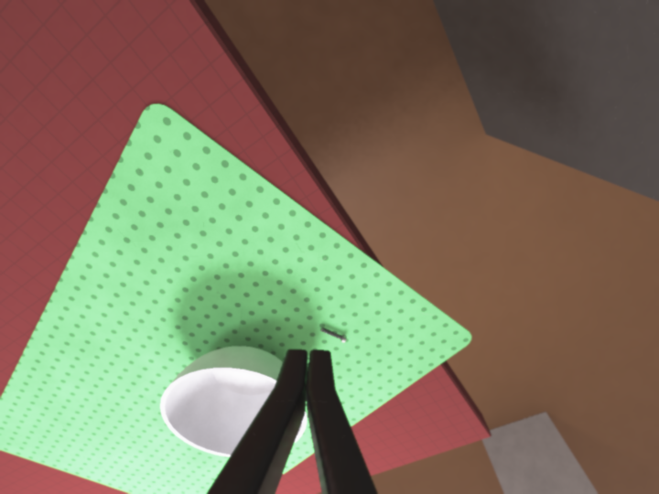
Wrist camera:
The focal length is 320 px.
Operator: I'd like to know which is nearer the camera: pixel (174,251) or the bowl at (221,397).
Robot: Between pixel (174,251) and the bowl at (221,397), the lens is nearest to pixel (174,251).
Operator: Checking: how far is the bolt at (334,334) from my camera right now?
Robot: The bolt at (334,334) has a depth from the camera of 10.5 in.
Operator: Calculate the distance from the bowl at (221,397) to the bolt at (334,334).
Robot: The Euclidean distance from the bowl at (221,397) to the bolt at (334,334) measures 5.1 in.
Operator: In terms of depth, which comes first from the camera: pixel (638,165) or pixel (125,86)?
Robot: Comparing pixel (638,165) and pixel (125,86), the smaller distance from the camera belongs to pixel (125,86).
Operator: distance camera pixel (91,462)
Robot: Pixel (91,462) lies at roughly 14.6 in from the camera.
Operator: how far apart pixel (349,75) and pixel (91,462)
Robot: The distance from pixel (349,75) to pixel (91,462) is 38.4 in.
